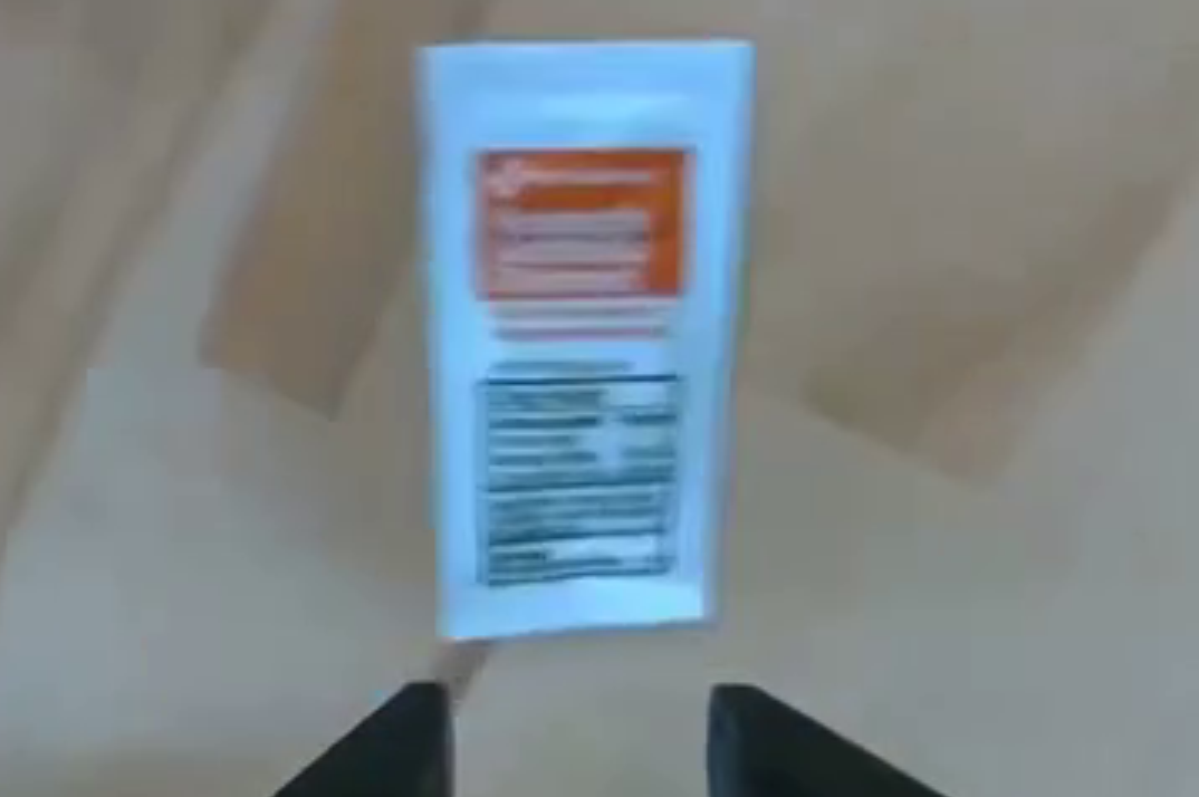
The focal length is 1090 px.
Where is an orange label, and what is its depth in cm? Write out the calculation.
Position in the image: (584, 229)
Edge pixels: (480, 224), (681, 224)
Size in pixels = 681 - 480 = 201 px
Actual size ≈ 2.0 cm
Distance from the camera = focal length × actual size / size in pixels = 1090 × 2.0 / 201 = 10.8 cm
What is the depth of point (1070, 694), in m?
0.133
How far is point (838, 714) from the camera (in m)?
0.133
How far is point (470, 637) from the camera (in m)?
0.126
